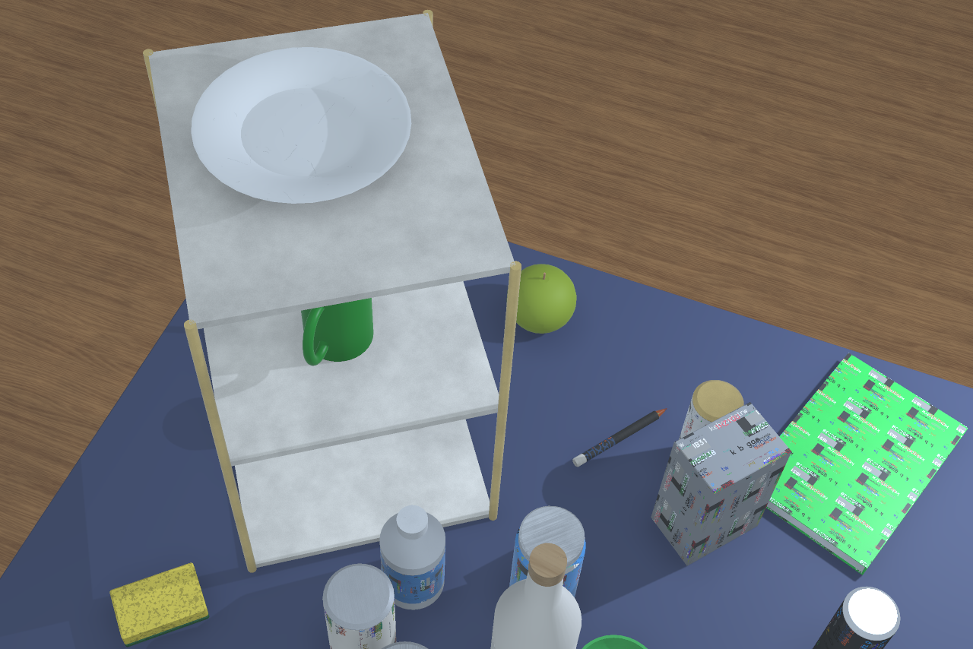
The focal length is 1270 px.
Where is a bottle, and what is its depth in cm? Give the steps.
Position in the image: (413, 557)
Edge pixels: (381, 557), (445, 557)
Apparent size = 445 - 381 = 64 px
True size ≈ 6.2 cm
Distance = focal length · true size / apparent size = 1270 · 6.2 / 64 = 123.0 cm
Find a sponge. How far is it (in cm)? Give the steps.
Position in the image: (159, 604)
Edge pixels: (116, 619), (201, 590)
Apparent size = √((201 - 116)² + (619 - 590)²) = 90 px
True size ≈ 8.5 cm
Distance = focal length · true size / apparent size = 1270 · 8.5 / 90 = 119.9 cm
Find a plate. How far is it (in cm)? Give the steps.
Position in the image: (301, 125)
Edge pixels: (191, 125), (410, 125)
Apparent size = 410 - 191 = 219 px
True size ≈ 18.5 cm
Distance = focal length · true size / apparent size = 1270 · 18.5 / 219 = 107.3 cm
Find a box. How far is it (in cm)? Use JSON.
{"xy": [719, 482], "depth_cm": 121.8}
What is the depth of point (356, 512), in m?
1.353
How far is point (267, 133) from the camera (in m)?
1.087
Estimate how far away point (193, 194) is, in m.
1.048
